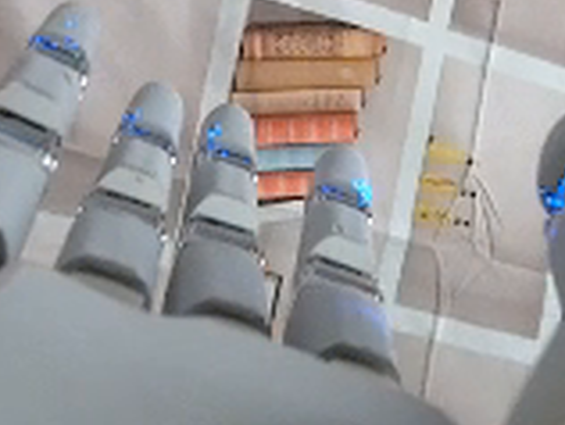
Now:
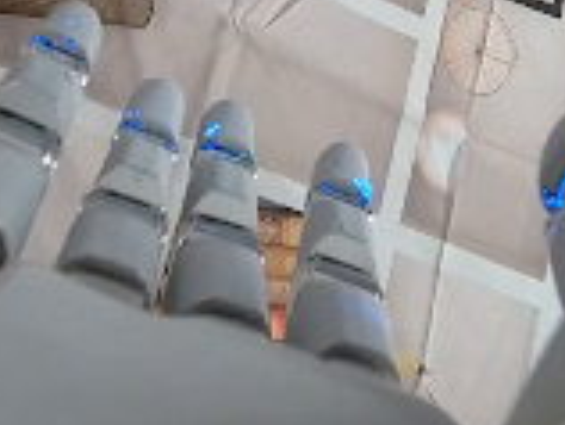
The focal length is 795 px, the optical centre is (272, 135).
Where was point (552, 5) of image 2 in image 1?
out of view
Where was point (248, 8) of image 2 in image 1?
out of view
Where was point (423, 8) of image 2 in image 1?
out of view
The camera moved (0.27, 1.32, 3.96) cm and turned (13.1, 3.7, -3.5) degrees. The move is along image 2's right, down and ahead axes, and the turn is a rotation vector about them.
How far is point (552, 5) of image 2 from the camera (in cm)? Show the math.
Match in image 1: out of view, so can't triangulate
Depth by eye ≈ 64.6 cm
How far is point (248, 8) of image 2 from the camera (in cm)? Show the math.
Match in image 1: out of view, so can't triangulate
Depth by eye ≈ 57.5 cm
